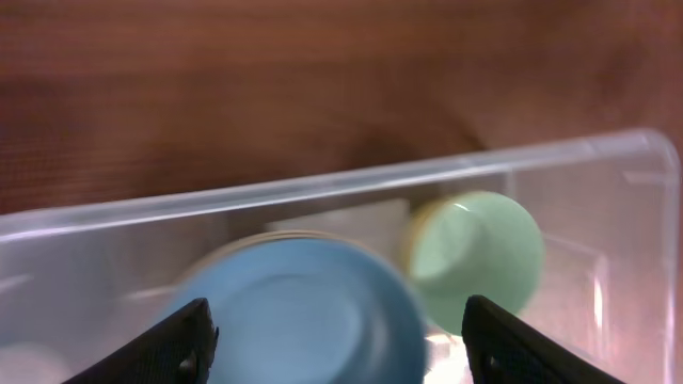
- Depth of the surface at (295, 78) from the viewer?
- The depth is 28.6cm.
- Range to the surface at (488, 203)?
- 28.0cm, roughly.
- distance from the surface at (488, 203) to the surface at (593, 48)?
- Best guess: 22.7cm.
